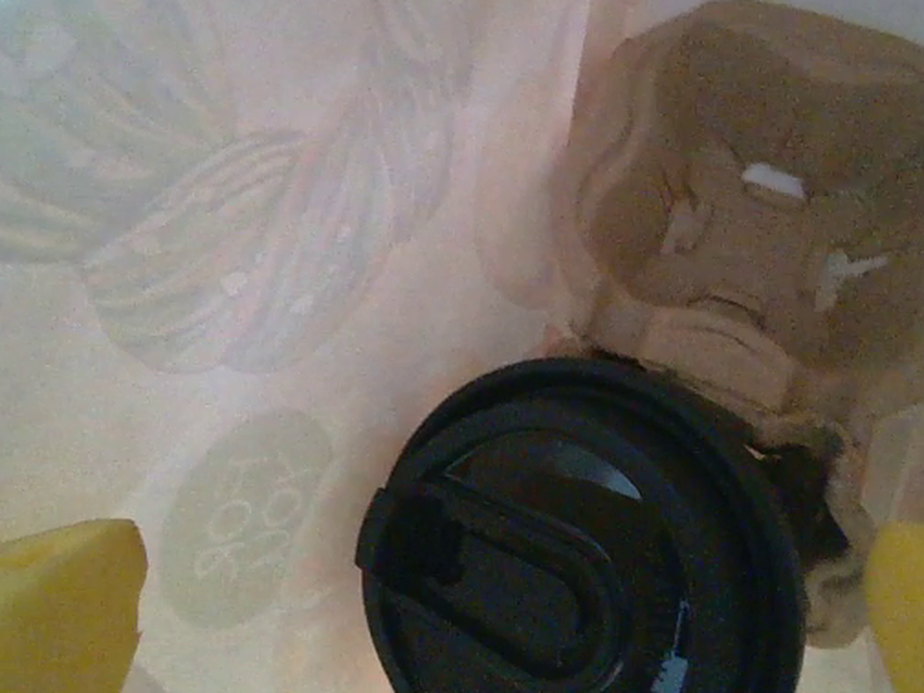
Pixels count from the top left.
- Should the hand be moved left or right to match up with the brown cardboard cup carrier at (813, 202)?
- right
